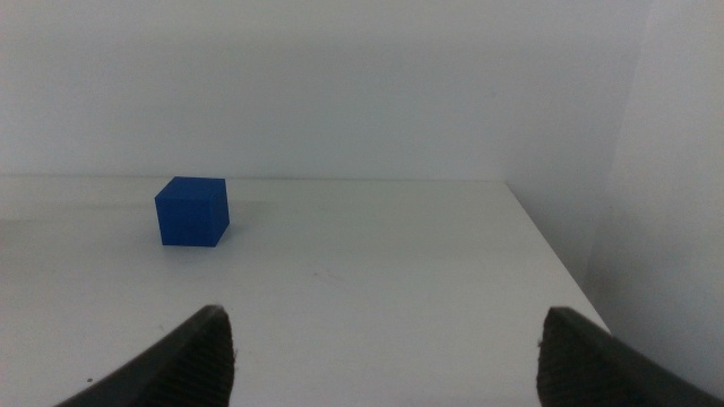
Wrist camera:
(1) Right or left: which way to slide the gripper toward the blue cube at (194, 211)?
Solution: Left
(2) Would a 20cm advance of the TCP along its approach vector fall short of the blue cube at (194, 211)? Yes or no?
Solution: Yes
